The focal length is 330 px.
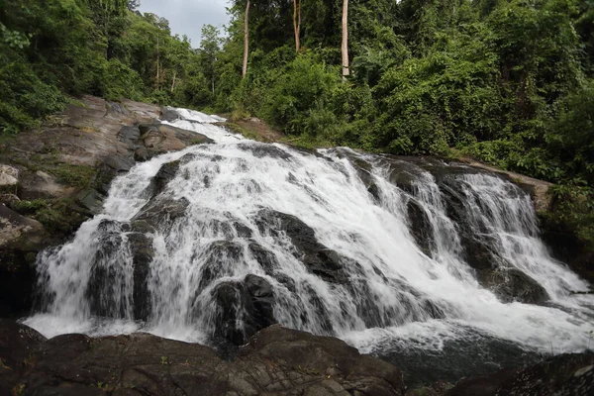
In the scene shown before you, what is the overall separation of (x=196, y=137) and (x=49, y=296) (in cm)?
855

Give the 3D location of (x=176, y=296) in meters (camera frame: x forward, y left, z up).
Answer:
(5.89, 2.16, -1.77)

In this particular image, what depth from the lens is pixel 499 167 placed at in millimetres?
11016

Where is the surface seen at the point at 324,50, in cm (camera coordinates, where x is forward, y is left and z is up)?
(2161, -179, 967)

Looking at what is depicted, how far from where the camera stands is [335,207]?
9023 millimetres

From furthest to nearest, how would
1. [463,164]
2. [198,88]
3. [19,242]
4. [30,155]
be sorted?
[198,88] → [463,164] → [30,155] → [19,242]

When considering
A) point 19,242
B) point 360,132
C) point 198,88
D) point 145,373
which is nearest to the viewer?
point 145,373

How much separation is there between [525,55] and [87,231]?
15.0m

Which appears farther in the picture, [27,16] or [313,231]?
[27,16]

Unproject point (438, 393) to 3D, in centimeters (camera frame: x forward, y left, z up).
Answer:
(409, -176, -243)

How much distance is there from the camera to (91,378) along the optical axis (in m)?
3.50

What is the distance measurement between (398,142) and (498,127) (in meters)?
3.60

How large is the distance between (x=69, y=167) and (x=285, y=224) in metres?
6.29

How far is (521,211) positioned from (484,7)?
2398 centimetres

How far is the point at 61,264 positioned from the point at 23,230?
1143 mm

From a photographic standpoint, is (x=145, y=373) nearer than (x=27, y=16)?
Yes

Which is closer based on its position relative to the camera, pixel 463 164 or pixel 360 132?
pixel 463 164

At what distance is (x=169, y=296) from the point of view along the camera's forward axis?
233 inches

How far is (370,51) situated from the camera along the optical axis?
1683cm

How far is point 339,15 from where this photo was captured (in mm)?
21812

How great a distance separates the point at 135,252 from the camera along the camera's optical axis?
6223mm

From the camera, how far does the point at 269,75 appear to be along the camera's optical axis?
76.7 ft

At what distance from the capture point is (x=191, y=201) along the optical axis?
8.14 meters
